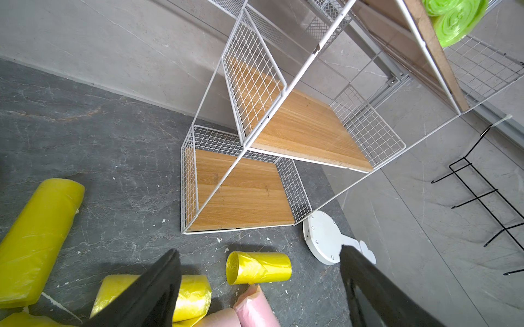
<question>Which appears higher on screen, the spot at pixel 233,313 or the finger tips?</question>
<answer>the finger tips</answer>
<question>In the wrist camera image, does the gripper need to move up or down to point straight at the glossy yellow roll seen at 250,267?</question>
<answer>down</answer>
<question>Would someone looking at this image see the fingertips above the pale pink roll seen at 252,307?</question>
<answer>yes</answer>
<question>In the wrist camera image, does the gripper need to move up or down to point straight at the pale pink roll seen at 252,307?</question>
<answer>down</answer>
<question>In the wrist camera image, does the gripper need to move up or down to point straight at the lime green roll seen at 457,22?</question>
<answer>up</answer>
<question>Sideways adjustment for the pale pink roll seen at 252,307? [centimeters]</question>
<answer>left 1.5</answer>
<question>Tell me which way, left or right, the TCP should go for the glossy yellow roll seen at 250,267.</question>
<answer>left</answer>
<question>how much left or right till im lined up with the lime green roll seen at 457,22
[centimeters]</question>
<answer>right 18.1</answer>
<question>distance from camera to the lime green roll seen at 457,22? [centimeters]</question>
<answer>16.9</answer>
